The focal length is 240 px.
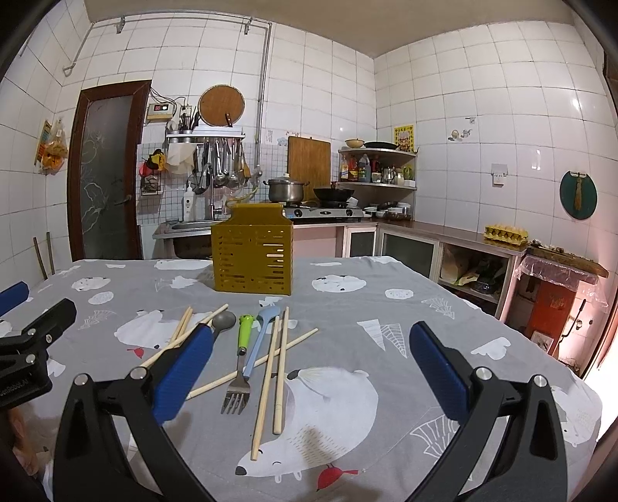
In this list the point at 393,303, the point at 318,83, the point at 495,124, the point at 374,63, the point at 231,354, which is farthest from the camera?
the point at 374,63

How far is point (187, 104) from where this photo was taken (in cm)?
134.6

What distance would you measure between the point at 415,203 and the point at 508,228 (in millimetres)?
1009

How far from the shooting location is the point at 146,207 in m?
1.402

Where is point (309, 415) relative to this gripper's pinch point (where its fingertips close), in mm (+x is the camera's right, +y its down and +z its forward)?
(-1, 108, 46)

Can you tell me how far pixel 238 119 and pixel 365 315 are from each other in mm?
1784

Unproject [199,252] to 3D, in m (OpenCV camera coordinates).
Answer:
(-0.614, -0.003, 1.228)

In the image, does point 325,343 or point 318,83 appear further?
point 318,83

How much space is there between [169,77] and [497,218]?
8.980 ft

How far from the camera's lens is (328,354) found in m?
0.268

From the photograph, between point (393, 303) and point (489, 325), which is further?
point (393, 303)

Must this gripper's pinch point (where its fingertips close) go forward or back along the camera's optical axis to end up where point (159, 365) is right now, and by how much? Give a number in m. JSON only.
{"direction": "back", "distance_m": 0.064}

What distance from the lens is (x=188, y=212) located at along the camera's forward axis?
1.517 metres

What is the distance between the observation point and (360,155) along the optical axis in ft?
6.850

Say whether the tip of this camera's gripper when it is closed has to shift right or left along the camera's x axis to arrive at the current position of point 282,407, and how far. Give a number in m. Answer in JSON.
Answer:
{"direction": "left", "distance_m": 0.027}

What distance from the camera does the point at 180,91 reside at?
1285 mm

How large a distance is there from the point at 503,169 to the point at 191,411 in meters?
2.071

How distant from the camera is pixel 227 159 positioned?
1556 mm

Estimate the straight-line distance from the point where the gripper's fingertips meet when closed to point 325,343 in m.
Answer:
0.181

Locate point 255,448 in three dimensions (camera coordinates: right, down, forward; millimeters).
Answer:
(-42, 151, 134)

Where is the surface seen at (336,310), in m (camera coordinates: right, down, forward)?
(0.043, 0.093, 0.380)

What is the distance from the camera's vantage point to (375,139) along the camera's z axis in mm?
2349

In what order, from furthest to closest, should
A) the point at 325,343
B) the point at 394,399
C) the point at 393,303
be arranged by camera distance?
the point at 393,303 > the point at 325,343 > the point at 394,399

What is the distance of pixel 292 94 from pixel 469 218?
1843mm

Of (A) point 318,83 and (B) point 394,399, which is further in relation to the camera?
(A) point 318,83

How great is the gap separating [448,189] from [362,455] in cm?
209.8

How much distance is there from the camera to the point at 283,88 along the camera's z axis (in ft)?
5.582
